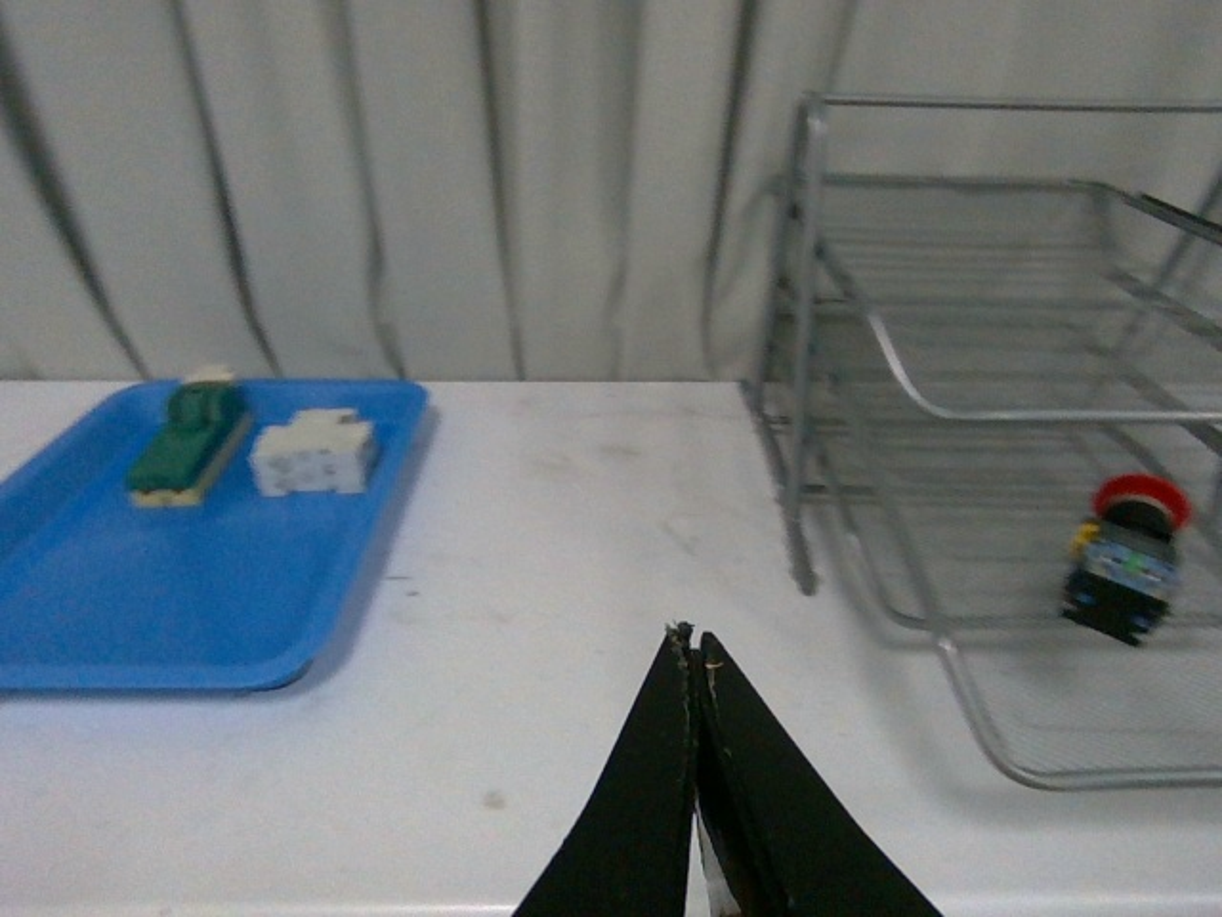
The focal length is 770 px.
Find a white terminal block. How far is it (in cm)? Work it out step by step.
Position in the image: (316, 453)
Opposite edges: (252, 453), (374, 450)
Size in the image = √((374 − 252)² + (453 − 450)²) = 122 px
True size ≈ 8.5 cm
Depth = focal length × true size ÷ size in the image = 770 × 8.5 ÷ 122 = 53.6 cm
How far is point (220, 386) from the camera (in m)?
0.609
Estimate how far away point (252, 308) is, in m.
0.662
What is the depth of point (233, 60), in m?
0.546
